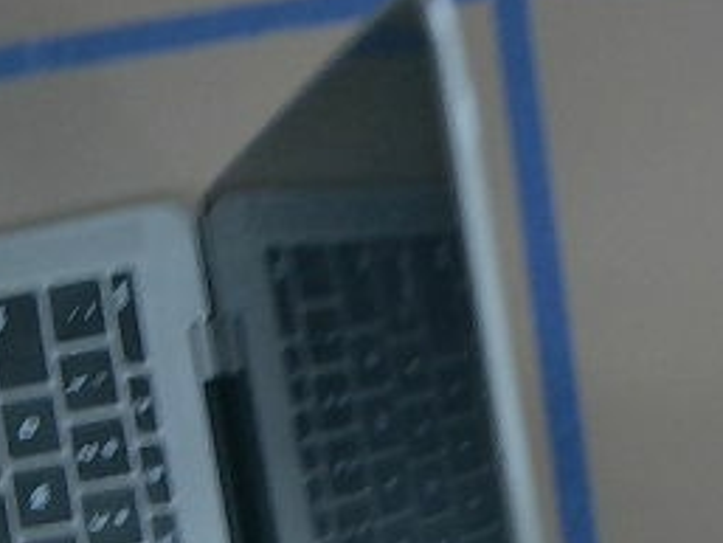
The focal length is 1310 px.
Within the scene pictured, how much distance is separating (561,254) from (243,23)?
0.361 feet

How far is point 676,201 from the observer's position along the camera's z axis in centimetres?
34.0

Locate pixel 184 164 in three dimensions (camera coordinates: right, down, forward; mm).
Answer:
(-49, -30, 375)

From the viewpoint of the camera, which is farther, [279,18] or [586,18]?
[279,18]

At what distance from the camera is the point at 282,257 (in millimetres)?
363

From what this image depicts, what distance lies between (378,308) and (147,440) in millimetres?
73

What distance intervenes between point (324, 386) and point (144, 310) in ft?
0.179

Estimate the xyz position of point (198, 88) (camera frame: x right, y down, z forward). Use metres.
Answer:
(-0.045, -0.051, 0.375)

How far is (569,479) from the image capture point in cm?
34.8

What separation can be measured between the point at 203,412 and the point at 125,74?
0.322ft

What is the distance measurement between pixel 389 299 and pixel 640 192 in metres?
0.074

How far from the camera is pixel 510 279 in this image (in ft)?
1.154

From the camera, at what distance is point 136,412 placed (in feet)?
1.217

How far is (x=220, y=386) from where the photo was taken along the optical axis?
365 millimetres

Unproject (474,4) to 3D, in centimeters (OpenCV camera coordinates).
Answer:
(3.0, -7.3, 35.4)

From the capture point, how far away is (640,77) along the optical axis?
1.122ft

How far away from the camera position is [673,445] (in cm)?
34.1

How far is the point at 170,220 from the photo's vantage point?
1.221 feet
